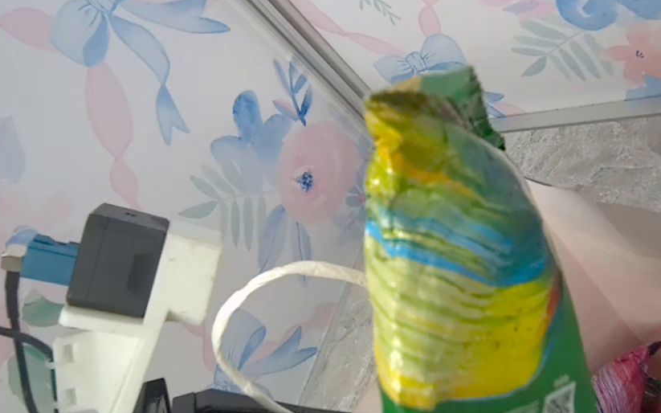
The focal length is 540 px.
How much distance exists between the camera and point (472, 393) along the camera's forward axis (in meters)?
0.086

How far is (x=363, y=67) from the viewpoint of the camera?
75.1 cm

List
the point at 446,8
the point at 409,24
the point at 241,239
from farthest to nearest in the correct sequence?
the point at 241,239 > the point at 409,24 > the point at 446,8

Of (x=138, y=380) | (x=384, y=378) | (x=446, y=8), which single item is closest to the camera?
(x=384, y=378)

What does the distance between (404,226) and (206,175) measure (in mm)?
605

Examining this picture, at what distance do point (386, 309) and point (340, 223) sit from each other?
27.83 inches

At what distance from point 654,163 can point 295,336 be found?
1.586ft

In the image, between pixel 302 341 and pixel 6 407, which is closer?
pixel 6 407

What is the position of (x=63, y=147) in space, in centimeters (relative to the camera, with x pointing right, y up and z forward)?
(-25.2, 5.3, 57.6)

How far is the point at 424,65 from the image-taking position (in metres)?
0.685

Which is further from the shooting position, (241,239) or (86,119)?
(241,239)

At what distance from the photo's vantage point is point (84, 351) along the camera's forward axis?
0.213 m

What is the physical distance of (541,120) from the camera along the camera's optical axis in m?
0.620

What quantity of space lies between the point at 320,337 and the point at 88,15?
45.3cm

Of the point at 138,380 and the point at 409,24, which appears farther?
the point at 409,24

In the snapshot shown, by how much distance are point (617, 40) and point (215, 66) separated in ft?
1.485

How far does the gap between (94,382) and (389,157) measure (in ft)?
0.576

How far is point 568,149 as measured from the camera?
565 mm

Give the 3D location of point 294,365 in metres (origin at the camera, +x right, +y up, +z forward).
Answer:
(-0.043, -0.199, 0.735)

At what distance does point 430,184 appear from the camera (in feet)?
0.276

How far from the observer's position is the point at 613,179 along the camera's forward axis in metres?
0.505

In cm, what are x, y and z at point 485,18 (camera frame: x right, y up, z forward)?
(17.0, 19.1, 57.1)

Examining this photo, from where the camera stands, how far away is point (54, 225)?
0.567 m
